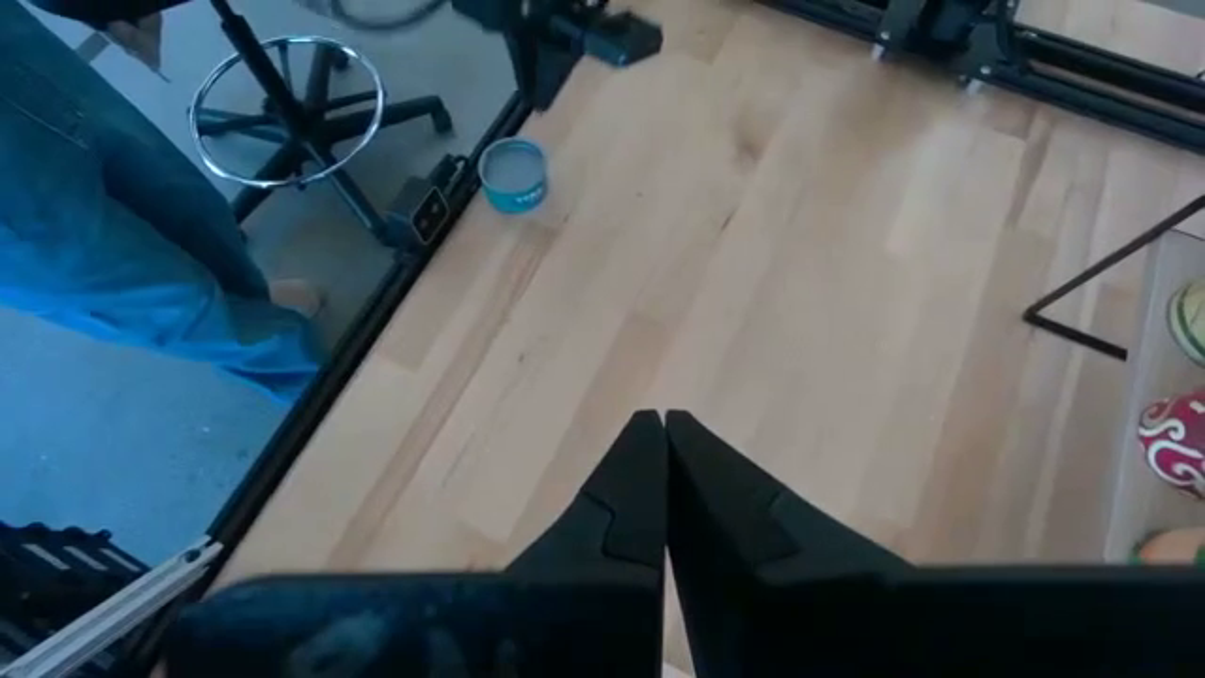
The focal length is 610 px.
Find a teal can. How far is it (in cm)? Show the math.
Pixel: (513, 168)
Endpoints: (513, 138), (513, 213)
Size in the image = 213 − 138 = 75 px
Real size ≈ 7.3 cm
Distance from the camera = focal length × real size / size in the image = 610 × 7.3 / 75 = 59.4 cm
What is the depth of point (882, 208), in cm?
59.1
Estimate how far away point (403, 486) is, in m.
0.50
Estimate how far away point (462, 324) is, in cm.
54.9
